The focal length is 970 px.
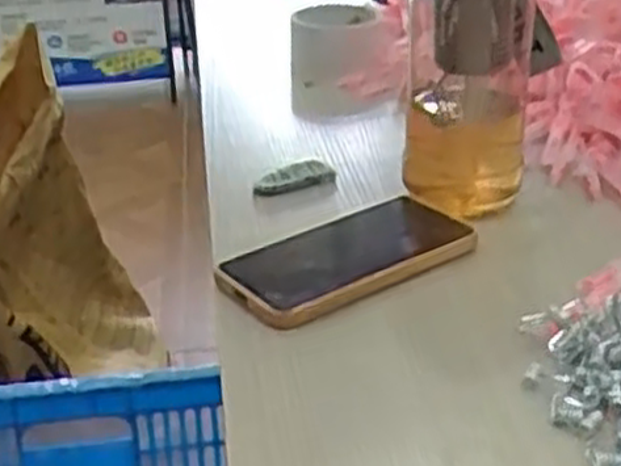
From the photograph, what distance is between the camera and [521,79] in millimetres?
655

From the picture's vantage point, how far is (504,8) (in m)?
0.603

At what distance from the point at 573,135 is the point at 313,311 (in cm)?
29.3

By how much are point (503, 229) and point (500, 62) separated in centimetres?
11.0

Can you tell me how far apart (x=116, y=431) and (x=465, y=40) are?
0.651 meters

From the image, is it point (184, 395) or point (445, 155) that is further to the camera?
point (184, 395)

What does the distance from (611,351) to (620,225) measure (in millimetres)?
166

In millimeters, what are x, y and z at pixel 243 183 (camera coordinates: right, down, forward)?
(-49, -36, 706)

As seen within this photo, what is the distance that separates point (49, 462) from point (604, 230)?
70.7 centimetres

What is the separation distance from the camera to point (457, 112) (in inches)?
25.06

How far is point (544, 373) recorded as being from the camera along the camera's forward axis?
48.9 centimetres

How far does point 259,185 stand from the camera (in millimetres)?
694

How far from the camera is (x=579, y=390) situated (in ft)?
1.551

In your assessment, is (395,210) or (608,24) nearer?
(395,210)

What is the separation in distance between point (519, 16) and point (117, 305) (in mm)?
1092

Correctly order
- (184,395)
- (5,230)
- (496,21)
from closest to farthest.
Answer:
(496,21), (184,395), (5,230)

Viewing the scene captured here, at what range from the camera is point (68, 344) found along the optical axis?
1465 mm

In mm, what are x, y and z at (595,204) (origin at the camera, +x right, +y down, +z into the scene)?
(194, -20, 660)

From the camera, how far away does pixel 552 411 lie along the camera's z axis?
0.467 meters

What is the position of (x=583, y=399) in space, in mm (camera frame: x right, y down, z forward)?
(131, 80, 467)

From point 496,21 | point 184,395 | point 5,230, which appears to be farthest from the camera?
point 5,230

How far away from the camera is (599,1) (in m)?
0.904

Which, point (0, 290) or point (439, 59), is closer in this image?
point (439, 59)
